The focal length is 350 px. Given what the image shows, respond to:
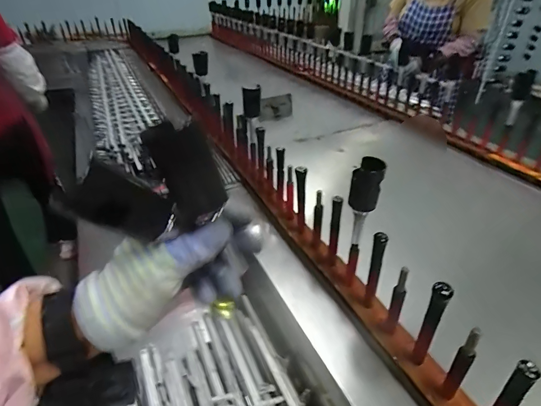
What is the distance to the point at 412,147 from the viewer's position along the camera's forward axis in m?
1.162

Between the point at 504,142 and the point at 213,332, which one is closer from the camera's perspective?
the point at 213,332

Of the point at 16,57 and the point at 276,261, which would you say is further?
the point at 16,57

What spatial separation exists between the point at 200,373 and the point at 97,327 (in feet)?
1.449

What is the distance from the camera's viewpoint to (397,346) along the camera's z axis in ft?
1.595

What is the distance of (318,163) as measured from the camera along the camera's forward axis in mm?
1128

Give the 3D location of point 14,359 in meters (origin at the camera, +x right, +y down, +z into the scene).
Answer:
(-0.171, 0.104, 0.234)

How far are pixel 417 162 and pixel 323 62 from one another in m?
0.828

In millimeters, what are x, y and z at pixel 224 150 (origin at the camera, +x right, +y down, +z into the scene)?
(-139, -157, 1058)

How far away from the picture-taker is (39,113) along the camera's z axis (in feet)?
5.441

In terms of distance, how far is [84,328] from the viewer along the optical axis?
255 millimetres

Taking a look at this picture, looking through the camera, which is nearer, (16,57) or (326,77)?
(16,57)

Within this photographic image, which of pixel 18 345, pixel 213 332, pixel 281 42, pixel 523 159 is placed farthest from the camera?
pixel 281 42

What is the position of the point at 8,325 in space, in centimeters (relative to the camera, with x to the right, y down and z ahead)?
(-17.9, 8.3, 23.9)

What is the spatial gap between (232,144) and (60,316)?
821 mm

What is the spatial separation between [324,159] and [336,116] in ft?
1.495

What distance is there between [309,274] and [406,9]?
5.621 ft

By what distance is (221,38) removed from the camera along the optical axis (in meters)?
2.467

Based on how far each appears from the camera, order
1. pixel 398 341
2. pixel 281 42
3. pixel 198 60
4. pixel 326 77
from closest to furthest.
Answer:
pixel 398 341, pixel 198 60, pixel 326 77, pixel 281 42

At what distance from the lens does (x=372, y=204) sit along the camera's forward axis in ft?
1.567

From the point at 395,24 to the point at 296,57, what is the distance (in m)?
0.561

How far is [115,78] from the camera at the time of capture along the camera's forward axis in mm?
1988

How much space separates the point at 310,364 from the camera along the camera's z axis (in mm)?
596
